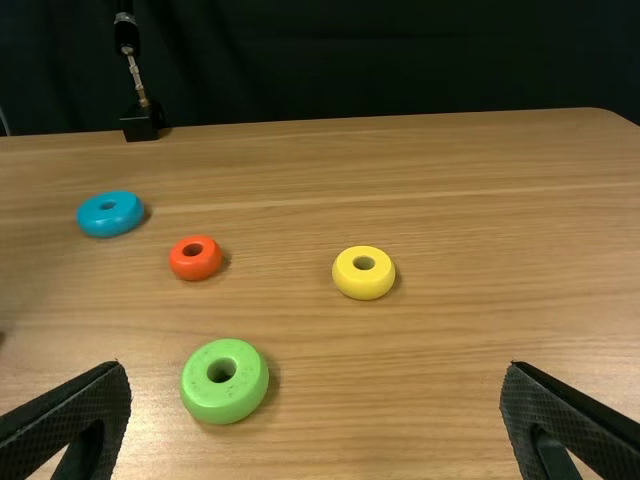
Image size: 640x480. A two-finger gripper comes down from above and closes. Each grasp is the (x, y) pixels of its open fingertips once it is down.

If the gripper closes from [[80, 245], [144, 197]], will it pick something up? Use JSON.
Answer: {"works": true}

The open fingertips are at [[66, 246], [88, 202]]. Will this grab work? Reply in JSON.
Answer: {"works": false, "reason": "slips"}

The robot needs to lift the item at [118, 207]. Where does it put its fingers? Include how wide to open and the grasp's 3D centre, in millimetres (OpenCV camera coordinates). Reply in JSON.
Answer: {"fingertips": [[70, 234], [154, 205]], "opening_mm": 83, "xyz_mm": [-204, -23, 394]}

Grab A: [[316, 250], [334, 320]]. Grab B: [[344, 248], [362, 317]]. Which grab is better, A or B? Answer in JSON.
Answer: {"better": "B", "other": "slips"}

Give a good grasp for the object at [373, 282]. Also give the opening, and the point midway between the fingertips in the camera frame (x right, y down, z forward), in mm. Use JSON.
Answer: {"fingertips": [[320, 277], [406, 282]], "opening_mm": 69, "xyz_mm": [39, 30, 311]}

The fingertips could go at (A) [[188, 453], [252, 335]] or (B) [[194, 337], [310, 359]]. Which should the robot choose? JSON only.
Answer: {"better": "A", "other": "slips"}

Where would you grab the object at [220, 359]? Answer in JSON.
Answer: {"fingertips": [[167, 413], [283, 364]]}

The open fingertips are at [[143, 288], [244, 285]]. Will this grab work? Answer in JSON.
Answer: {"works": false, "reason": "misses"}

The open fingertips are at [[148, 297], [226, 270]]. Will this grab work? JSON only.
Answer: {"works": false, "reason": "slips"}

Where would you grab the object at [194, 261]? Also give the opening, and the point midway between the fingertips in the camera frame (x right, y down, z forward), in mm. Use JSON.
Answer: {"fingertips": [[159, 275], [234, 253]], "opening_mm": 65, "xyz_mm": [-99, 20, 334]}

